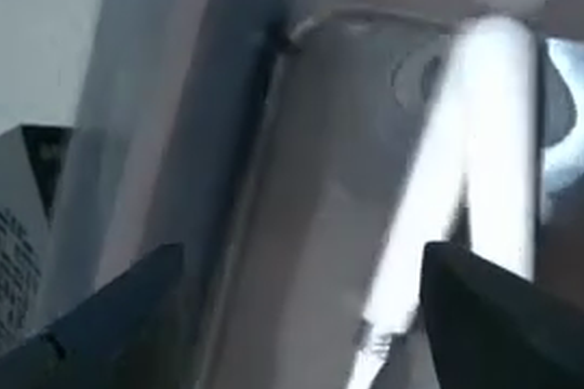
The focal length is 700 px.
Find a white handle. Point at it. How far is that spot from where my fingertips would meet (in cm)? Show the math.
Where the fingertips would meet: at (305, 276), depth ≈ 11.0 cm
White handle: at (476, 145), depth ≈ 17.8 cm
Ahead = object depth - fingertip depth = 17.8 - 11.0 = 6.8 cm
Right of the fingertips ≈ 5.0 cm
Down from the fingertips ≈ -2.1 cm
Straight-line distance = sqrt(ahead^2 + right^2 + down^2) = sqrt(6.8^2 + 5.0^2 + (-2.1)^2) = 8.7 cm
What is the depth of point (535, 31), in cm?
17.8
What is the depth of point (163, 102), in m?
0.166
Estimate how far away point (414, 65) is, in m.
0.196
